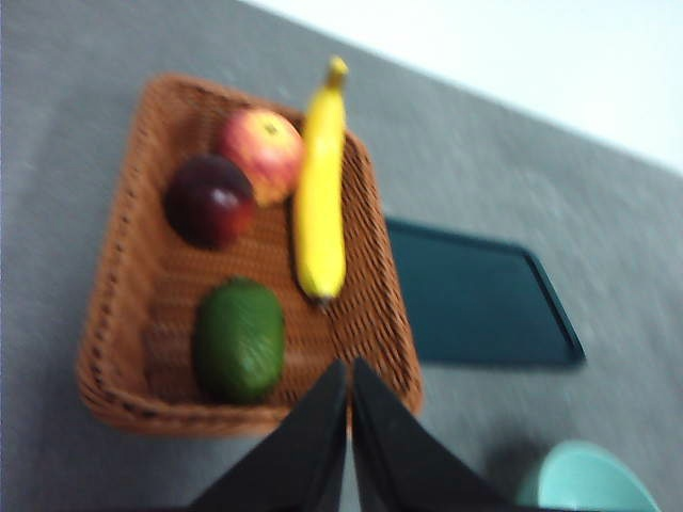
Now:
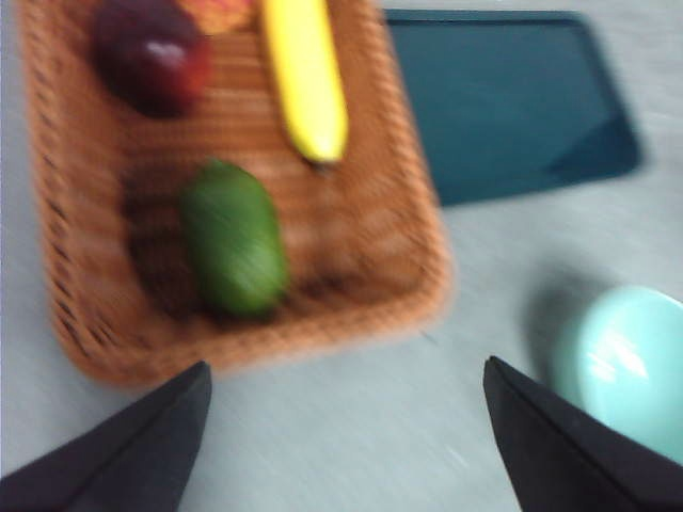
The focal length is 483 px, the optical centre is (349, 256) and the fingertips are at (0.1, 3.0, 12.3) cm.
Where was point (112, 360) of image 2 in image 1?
[120, 401]
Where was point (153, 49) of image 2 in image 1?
[218, 194]
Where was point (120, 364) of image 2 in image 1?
[125, 404]
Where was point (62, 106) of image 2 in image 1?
[137, 217]
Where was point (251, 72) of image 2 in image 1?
[276, 233]
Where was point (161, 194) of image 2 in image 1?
[184, 304]
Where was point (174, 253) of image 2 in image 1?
[180, 349]
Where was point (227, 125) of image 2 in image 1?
[250, 264]
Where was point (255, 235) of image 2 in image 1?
[267, 331]
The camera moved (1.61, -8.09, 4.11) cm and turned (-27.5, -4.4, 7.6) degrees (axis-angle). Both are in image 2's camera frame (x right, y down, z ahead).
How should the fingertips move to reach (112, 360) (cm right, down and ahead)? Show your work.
In image 1: (120, 401)
Lens distortion: small
With the camera's turn undone = (120, 401) rotated by (27.5, 4.4, -7.6) degrees = (176, 189)
Shift in y = 189 − 360 = -171 px
Pixels from centre = 189 − 256 = -67 px
Depth = (focal length × move down − pixels from centre × move ahead) / shift = (483 × (-8.09) − (-67) × 4.11) / (-171) = (-3907.47 − (-275.37)) / (-171) = -3632.1 / (-171) = 21.2 cm
Right of the camera = (x − centre x) × depth / focal length = (112 − 349) × 21.2 / 483 = -10.4 cm
Down from the camera = (y − centre y) × depth / focal length = (360 − 256) × 21.2 / 483 = 4.6 cm
Offset = (right, down, depth) − fingertips = (-10.4, 4.6, 21.2) − (0.1, 3.0, 12.3) = (-10.5, 1.6, 8.9) cm
Would closing now pinch that exact spot? no
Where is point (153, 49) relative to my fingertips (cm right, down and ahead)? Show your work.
In image 1: (218, 194)
Lens distortion: small
With the camera's turn undone = (218, 194) rotated by (27.5, 4.4, -7.6) degrees = (211, -54)
Shift in y = -54 − 49 = -103 px
Pixels from centre = -54 − 256 = -310 px
Depth = (focal length × move down − pixels from centre × move ahead) / shift = (483 × (-8.09) − (-310) × 4.11) / (-103) = (-3907.47 − (-1274.1)) / (-103) = -2633.37 / (-103) = 25.6 cm
Right of the camera = (x − centre x) × depth / focal length = (153 − 349) × 25.6 / 483 = -10.4 cm
Down from the camera = (y − centre y) × depth / focal length = (49 − 256) × 25.6 / 483 = -11.0 cm
Offset = (right, down, depth) − fingertips = (-10.4, -11.0, 25.6) − (0.1, 3.0, 12.3) = (-10.5, -14.0, 13.3) cm
Would closing now pinch that exact spot? no
